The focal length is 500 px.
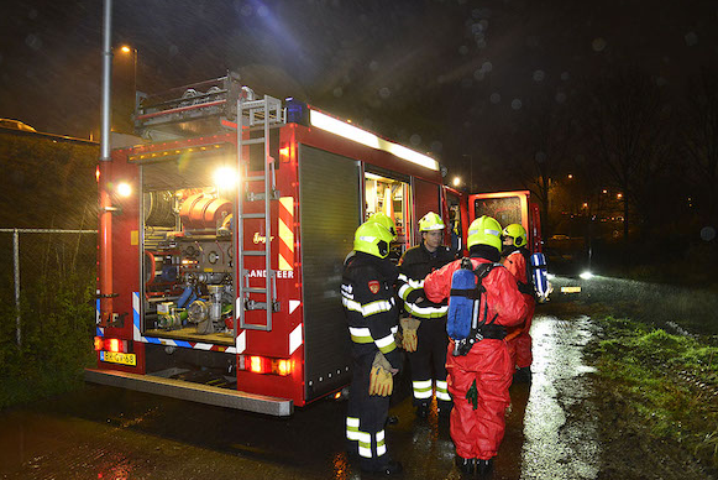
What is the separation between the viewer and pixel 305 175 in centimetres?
415

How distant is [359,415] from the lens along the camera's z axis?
161 inches

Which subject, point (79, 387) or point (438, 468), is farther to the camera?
point (79, 387)

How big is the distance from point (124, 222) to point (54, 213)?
18.4ft

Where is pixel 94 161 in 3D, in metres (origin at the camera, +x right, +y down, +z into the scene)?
(-5.36, -1.59, 10.25)

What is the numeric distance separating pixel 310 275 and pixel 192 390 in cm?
141

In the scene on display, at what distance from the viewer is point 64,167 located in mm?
9763

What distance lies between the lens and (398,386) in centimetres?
634

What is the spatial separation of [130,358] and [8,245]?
5.09 metres

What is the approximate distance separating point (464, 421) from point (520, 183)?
102 ft

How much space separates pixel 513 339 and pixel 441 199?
2.33 metres

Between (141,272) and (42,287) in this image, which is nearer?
(141,272)

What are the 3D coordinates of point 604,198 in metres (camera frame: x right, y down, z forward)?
(15.42, -2.60, 31.42)

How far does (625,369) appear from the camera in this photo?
274 inches

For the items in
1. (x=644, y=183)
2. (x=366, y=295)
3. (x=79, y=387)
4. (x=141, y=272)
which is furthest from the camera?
(x=644, y=183)

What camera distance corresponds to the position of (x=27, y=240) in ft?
28.6

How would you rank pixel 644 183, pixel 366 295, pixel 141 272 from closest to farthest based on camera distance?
pixel 366 295
pixel 141 272
pixel 644 183

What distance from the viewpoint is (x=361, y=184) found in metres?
4.98

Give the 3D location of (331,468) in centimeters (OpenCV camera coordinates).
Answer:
(-22, 184, 405)

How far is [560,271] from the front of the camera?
27.9 meters

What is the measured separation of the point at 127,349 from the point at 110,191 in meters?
1.58

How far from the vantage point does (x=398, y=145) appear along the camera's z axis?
6.04 metres

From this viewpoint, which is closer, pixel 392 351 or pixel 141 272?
pixel 392 351
